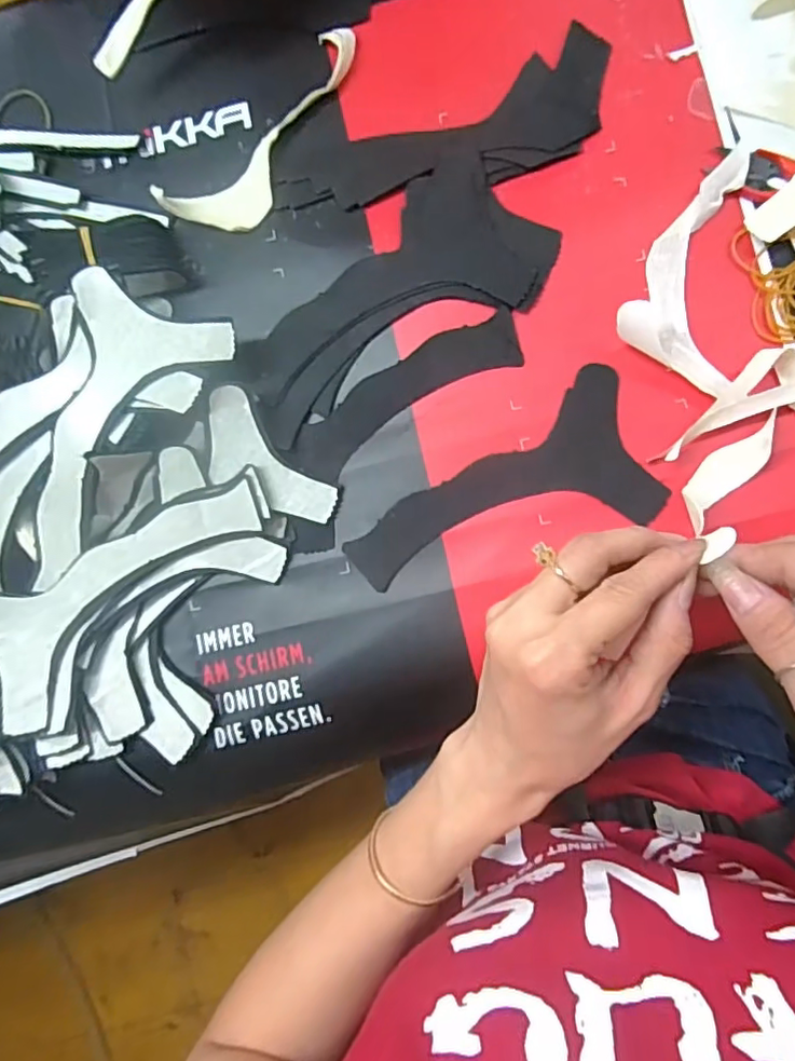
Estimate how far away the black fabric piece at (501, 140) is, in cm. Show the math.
Edge pixels: (285, 209), (609, 44)
True size ≈ 22.6 cm
Size in pixels = √((609 - 285)² + (209 - 44)²) = 364 px
Focal length ≈ 610 px
Distance = focal length · true size / size in pixels = 610 · 22.6 / 364 = 37.9 cm
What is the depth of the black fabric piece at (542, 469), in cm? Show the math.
Edge pixels: (353, 565), (617, 374)
True size ≈ 19.5 cm
Size in pixels = √((617 - 353)² + (565 - 374)²) = 326 px
Distance = focal length · true size / size in pixels = 610 · 19.5 / 326 = 36.5 cm
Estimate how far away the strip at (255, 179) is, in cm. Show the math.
Edge pixels: (162, 208), (355, 34)
True size ≈ 16.3 cm
Size in pixels = √((355 - 162)² + (208 - 34)²) = 260 px
Distance = focal length · true size / size in pixels = 610 · 16.3 / 260 = 38.2 cm
